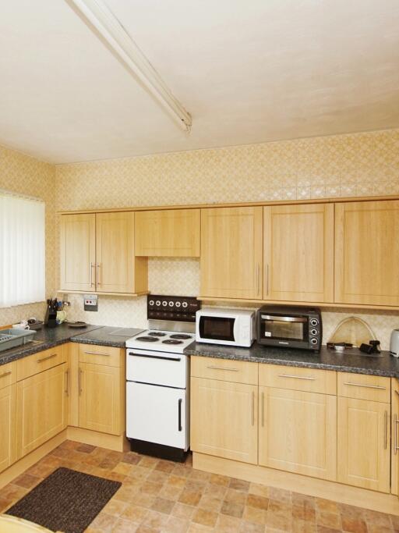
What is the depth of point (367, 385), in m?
2.23
